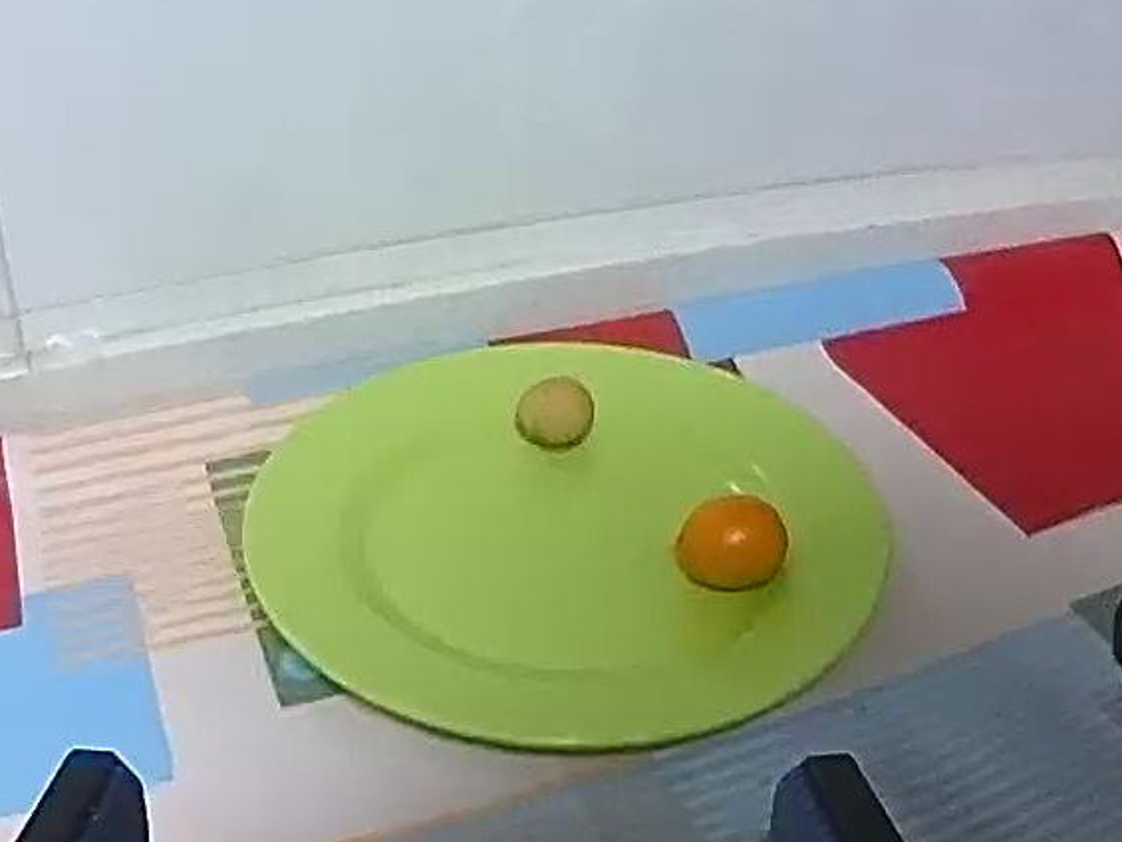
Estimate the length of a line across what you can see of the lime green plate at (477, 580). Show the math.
Actual size ≈ 21.6 cm
Edge pixels: (243, 547), (888, 547)
Apparent size = 888 - 243 = 645 px
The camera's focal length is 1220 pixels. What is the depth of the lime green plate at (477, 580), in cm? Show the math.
Depth = focal length * actual size / apparent size = 1220 * 21.6 / 645 = 40.9 cm
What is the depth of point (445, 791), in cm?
33.6
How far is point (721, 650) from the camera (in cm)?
36.7
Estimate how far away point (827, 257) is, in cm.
55.5
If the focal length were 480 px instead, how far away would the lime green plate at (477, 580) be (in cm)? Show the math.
Depth = focal length * actual size / apparent size = 480 * 21.6 / 645 = 16.1 cm
